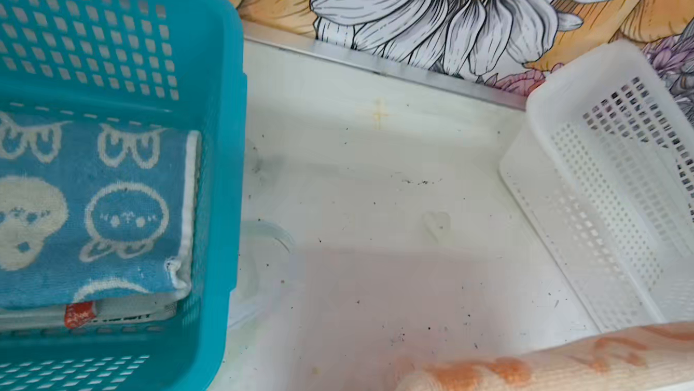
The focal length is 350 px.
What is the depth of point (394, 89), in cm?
42.2
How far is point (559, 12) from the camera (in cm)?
41.1
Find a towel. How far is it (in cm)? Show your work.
Location: (50, 207)
Edges: (53, 117), (53, 305)
Apparent span = 305 − 117 = 188 px
Physical span ≈ 12.6 cm
Distance = focal length × physical span / apparent span = 350 × 12.6 / 188 = 23.5 cm
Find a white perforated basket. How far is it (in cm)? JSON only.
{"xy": [614, 179], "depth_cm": 53.6}
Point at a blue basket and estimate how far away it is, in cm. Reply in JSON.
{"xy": [71, 30], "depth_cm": 24.7}
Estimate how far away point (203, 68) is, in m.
0.28
